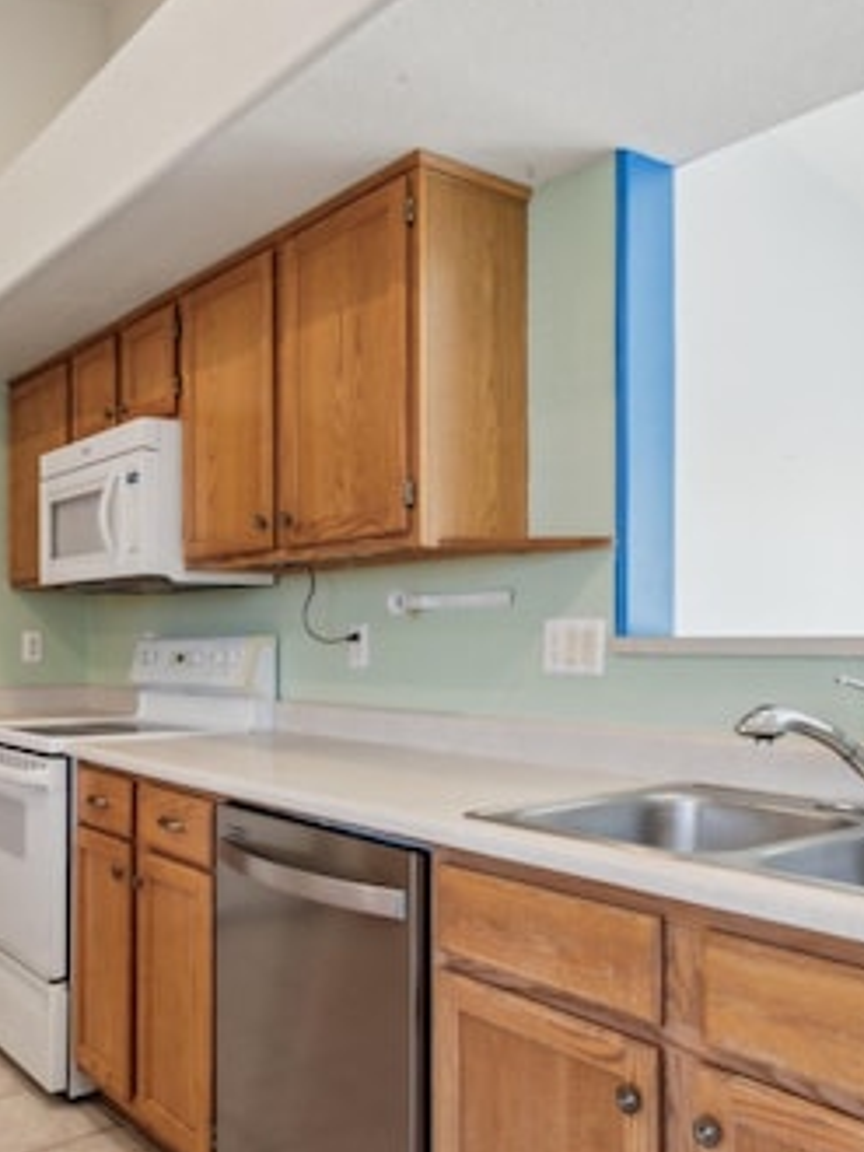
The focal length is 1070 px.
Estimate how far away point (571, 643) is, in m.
2.19
